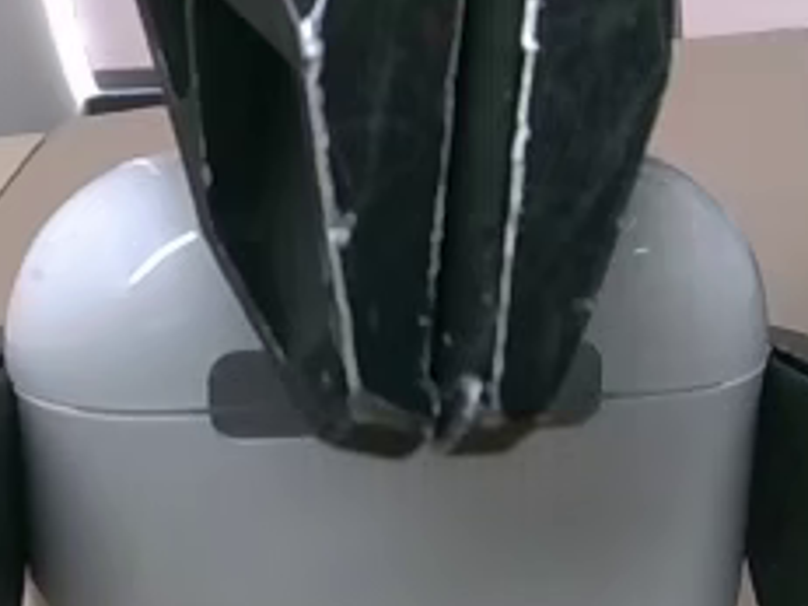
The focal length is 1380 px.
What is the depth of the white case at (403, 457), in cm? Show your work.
Actual size ≈ 4.8 cm
Endpoints: (27, 452), (751, 463)
Apparent size = sqrt((751 - 27)^2 + (463 - 452)^2) = 724 px
Distance from the camera = focal length * actual size / apparent size = 1380 * 4.8 / 724 = 9.1 cm
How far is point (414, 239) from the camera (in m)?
0.064
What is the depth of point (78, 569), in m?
0.092
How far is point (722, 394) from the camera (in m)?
0.088
